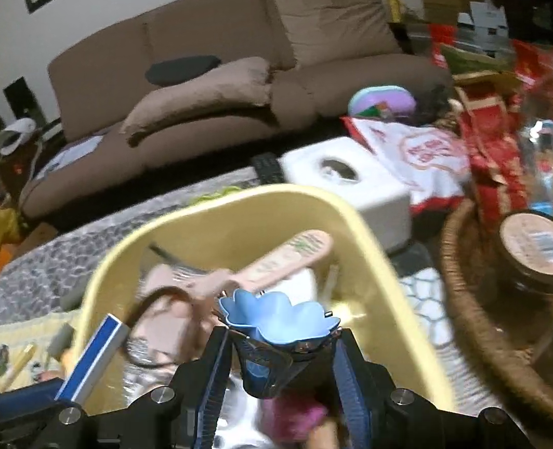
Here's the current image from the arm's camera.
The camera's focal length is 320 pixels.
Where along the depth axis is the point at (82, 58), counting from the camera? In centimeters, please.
The point at (82, 58) sits about 129 cm away.
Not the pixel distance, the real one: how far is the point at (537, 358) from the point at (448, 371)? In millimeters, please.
Estimated: 90 mm.
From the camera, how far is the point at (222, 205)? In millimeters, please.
I'd say 264 mm.
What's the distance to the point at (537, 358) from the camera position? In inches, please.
About 8 in from the camera.
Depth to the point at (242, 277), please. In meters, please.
Depth: 0.23 m.
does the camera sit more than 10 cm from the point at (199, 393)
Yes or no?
no
